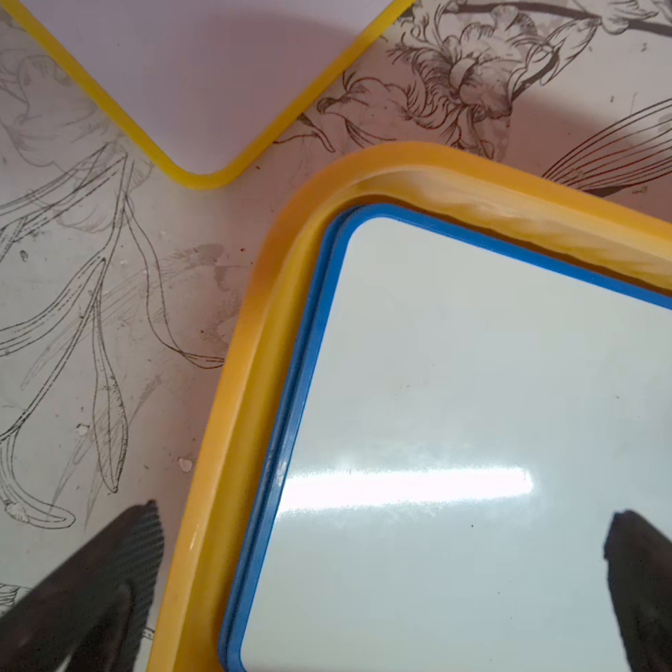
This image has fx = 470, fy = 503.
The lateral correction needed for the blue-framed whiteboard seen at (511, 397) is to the right.
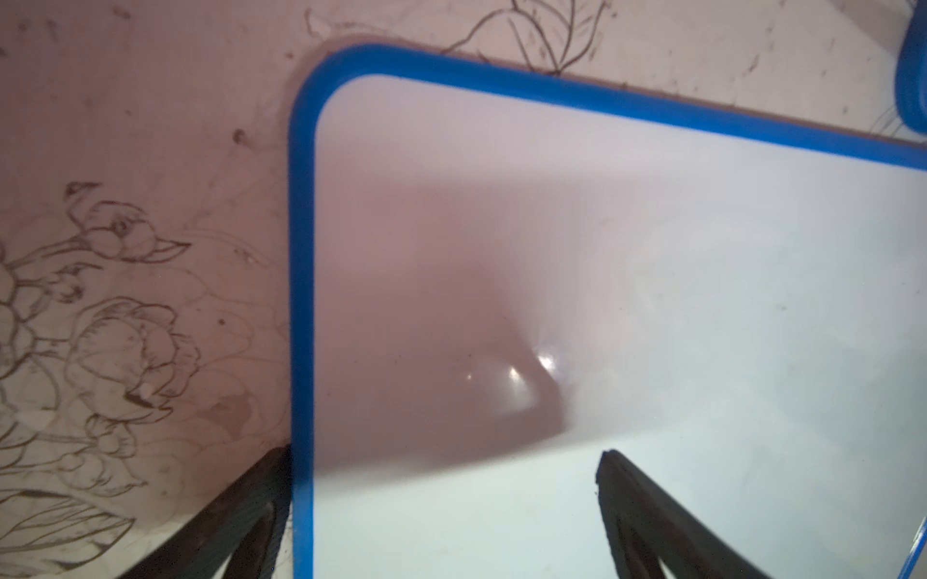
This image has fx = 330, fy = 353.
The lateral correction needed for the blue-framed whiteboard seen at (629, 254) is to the right.
